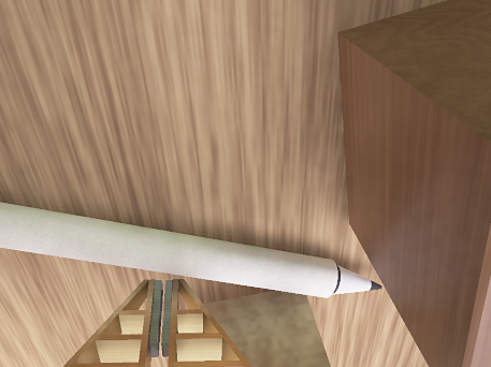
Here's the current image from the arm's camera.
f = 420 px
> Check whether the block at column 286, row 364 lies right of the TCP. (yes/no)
yes
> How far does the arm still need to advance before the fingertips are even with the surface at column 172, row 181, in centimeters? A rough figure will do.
1
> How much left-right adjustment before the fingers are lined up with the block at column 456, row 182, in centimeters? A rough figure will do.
5 right
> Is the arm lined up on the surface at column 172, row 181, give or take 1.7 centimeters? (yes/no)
no
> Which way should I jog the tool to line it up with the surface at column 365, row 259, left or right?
right
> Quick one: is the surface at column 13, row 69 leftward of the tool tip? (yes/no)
yes
